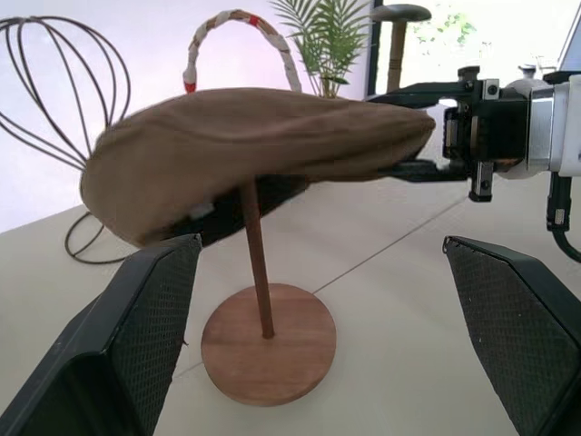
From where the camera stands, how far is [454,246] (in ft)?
0.33

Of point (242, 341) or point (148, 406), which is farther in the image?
point (242, 341)

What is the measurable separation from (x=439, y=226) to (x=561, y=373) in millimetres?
480

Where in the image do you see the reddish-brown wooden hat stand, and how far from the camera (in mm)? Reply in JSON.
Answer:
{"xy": [259, 299], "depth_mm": 333}

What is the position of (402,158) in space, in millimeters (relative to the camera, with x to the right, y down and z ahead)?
(72, -39, 227)

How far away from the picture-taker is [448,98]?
0.774 ft

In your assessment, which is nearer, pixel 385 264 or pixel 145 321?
pixel 145 321

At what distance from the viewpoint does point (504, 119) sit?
8.19 inches

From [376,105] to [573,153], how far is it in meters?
0.10

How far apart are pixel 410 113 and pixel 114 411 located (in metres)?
0.21

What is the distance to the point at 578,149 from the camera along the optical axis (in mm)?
177

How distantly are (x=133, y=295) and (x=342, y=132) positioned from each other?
157 millimetres

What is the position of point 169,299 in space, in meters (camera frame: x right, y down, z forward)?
(-0.027, 0.018, 0.079)

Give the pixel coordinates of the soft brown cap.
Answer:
(245, 145)

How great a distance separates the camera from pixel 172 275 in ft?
0.27

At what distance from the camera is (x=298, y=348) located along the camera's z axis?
36.1 cm

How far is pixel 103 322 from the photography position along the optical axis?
6.1 centimetres

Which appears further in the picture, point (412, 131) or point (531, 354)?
point (412, 131)

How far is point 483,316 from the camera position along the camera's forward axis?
0.279 feet
